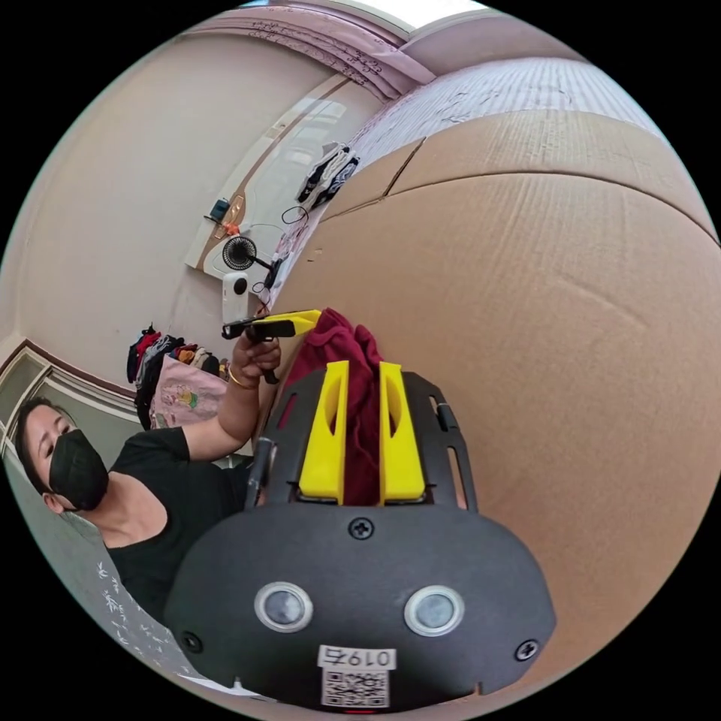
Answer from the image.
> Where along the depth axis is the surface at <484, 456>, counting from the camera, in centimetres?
Somewhere near 16.3 centimetres.
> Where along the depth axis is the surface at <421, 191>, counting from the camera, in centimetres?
Somewhere near 36.0 centimetres.
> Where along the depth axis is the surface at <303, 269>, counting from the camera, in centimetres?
Somewhere near 85.2 centimetres.
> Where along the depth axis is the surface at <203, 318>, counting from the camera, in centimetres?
Somewhere near 168.9 centimetres.
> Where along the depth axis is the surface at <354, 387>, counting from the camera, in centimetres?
Somewhere near 25.4 centimetres.
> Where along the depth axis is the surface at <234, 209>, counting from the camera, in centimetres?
Somewhere near 128.0 centimetres.
